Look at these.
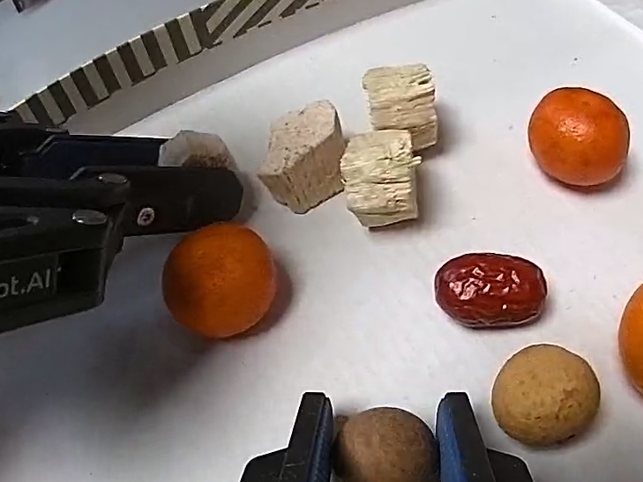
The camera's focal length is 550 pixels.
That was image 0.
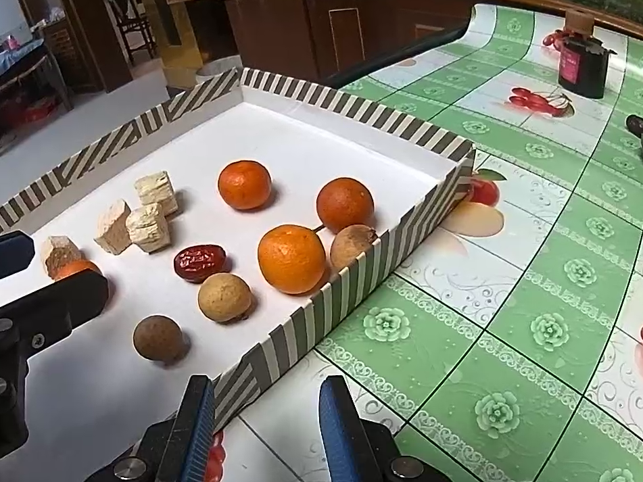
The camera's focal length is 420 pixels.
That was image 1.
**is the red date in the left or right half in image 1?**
left

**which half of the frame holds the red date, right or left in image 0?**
right

